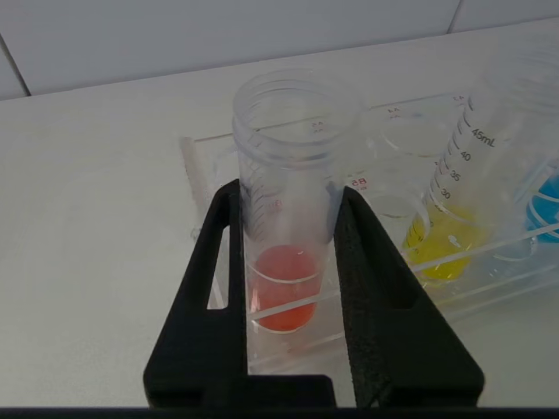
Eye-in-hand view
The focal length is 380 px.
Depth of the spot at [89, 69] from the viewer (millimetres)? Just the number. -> 292
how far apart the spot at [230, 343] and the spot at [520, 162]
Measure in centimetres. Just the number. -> 10.5
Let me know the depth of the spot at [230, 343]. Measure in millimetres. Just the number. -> 72
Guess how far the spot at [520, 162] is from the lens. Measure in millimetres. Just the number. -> 120
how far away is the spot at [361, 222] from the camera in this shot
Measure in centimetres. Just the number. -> 10.8
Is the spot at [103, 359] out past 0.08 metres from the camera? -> Yes.
